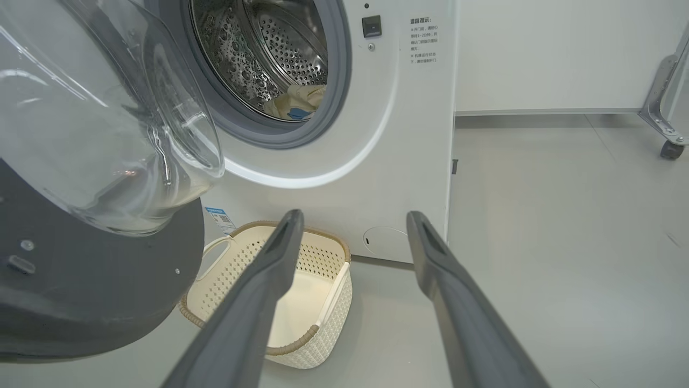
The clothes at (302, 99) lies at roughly 22.6in from the camera.
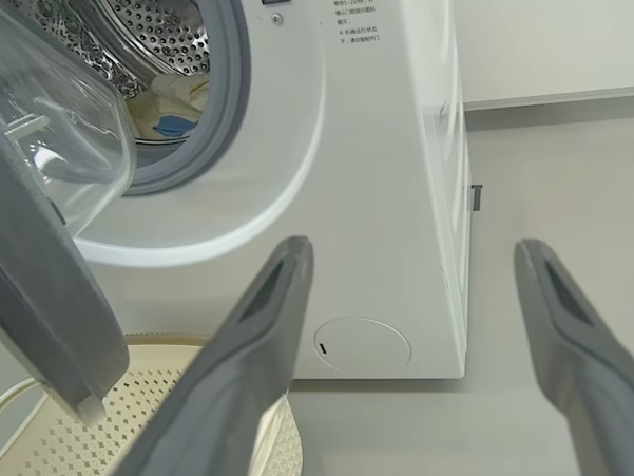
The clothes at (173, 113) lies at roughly 24.7in from the camera.
